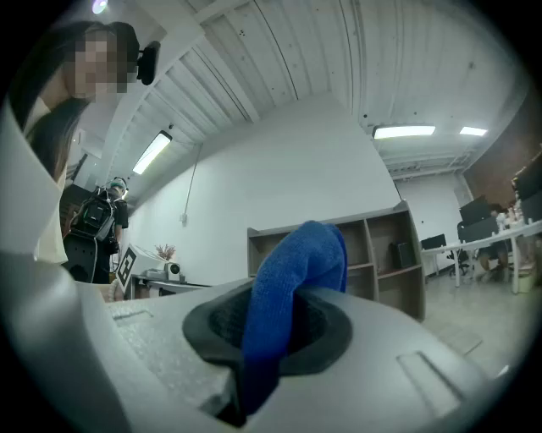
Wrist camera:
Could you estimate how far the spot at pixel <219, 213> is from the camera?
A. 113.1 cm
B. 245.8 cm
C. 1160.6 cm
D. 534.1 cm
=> A
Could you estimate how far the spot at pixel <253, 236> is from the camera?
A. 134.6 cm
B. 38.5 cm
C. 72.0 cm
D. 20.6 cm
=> C
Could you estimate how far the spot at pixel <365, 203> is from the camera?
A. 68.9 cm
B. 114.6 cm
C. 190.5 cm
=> A
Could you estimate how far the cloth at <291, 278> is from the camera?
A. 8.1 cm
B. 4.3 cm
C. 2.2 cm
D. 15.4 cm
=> A
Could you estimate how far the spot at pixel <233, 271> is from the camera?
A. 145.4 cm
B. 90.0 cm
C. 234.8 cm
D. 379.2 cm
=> B
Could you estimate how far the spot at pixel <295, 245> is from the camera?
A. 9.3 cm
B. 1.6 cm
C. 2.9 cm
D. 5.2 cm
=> A
